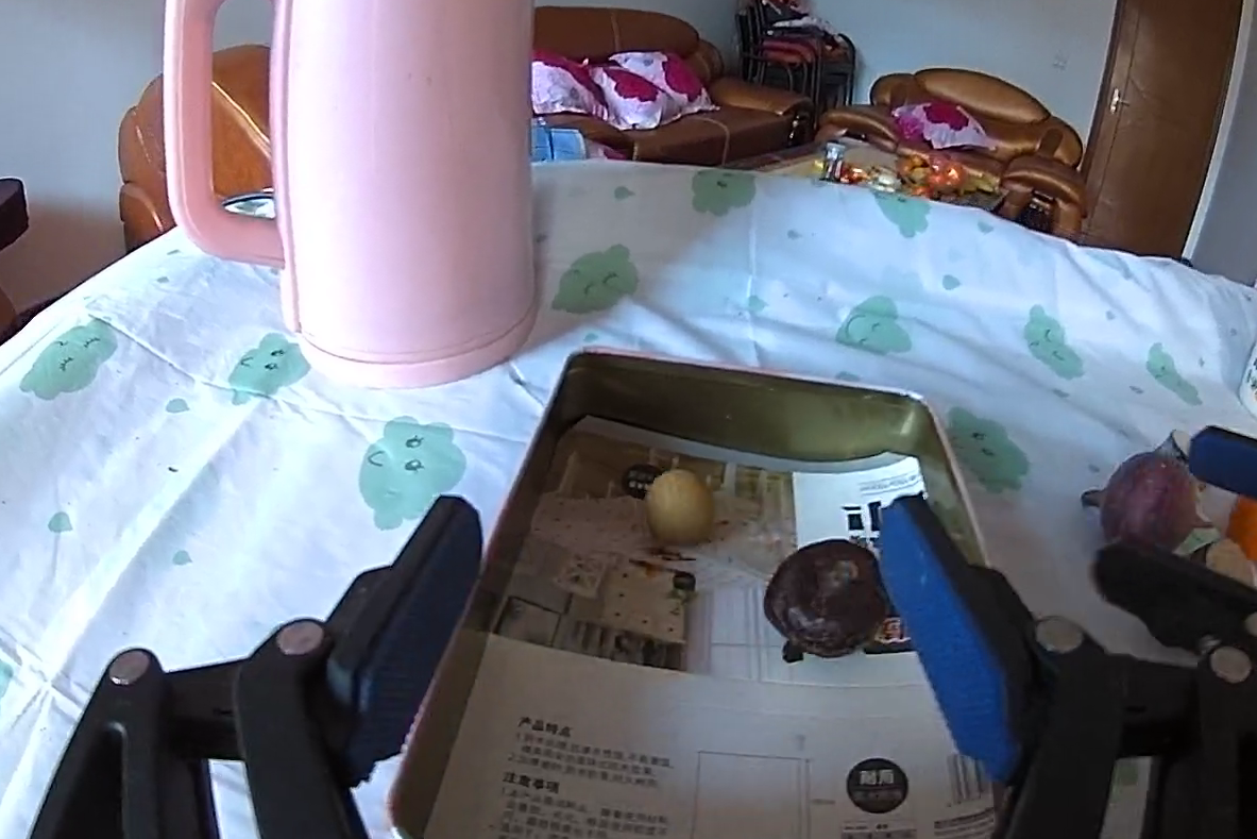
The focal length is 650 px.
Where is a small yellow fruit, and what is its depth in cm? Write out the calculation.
Location: (681, 506)
Endpoints: (645, 510), (714, 505)
Size in pixels = sqrt((714 - 645)^2 + (510 - 505)^2) = 69 px
Real size ≈ 2.4 cm
Depth = focal length * real size / size in pixels = 650 * 2.4 / 69 = 22.6 cm
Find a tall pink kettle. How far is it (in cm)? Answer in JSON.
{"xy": [408, 130], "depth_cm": 25.1}
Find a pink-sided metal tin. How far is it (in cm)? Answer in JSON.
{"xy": [760, 398], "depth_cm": 26.1}
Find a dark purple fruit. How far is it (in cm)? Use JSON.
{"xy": [825, 601], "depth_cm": 18.6}
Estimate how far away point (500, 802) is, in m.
0.133
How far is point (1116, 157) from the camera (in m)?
3.424
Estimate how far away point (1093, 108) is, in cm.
339.0
